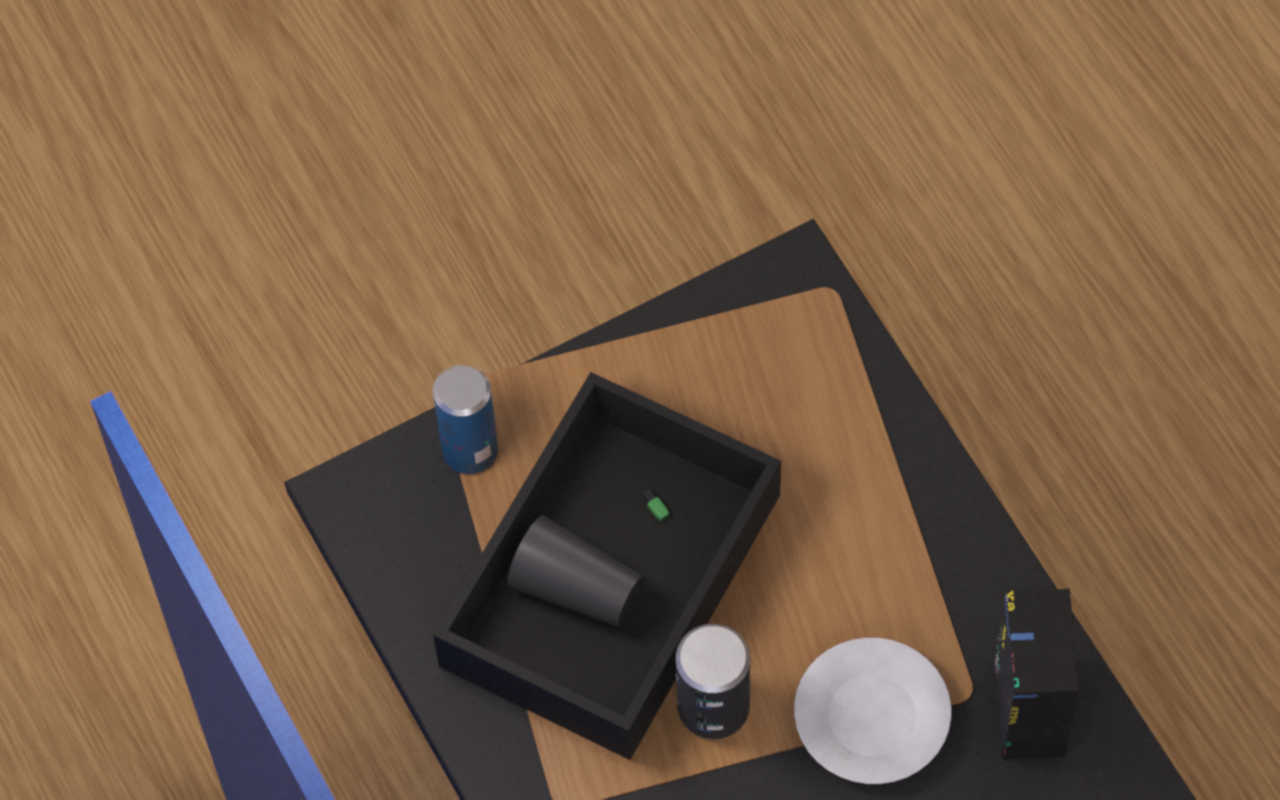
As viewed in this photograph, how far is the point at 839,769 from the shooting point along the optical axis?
11.269ft

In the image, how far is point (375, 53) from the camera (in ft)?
15.090

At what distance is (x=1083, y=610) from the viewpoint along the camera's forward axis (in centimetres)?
425.5

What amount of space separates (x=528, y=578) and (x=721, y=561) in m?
0.177

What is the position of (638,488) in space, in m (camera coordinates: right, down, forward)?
(-0.001, 0.083, 3.578)

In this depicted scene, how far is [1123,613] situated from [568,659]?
964mm

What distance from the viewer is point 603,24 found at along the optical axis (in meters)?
4.611

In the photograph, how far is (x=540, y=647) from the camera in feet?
11.510

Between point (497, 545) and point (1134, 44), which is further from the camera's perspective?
point (1134, 44)

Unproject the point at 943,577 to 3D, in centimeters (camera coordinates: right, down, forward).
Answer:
(28.2, 16.5, 353.6)

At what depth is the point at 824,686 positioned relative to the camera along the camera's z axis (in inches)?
136.90

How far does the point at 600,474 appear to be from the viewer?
3.585 meters

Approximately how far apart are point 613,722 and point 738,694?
0.115m

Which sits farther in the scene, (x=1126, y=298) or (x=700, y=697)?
(x=1126, y=298)

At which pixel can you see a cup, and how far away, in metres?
(574, 574), 3.468 metres

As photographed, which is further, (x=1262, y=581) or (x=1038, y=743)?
(x=1262, y=581)

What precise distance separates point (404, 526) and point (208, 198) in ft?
3.446

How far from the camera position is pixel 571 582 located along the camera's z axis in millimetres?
3468

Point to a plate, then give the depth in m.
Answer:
(872, 710), 3.472 m
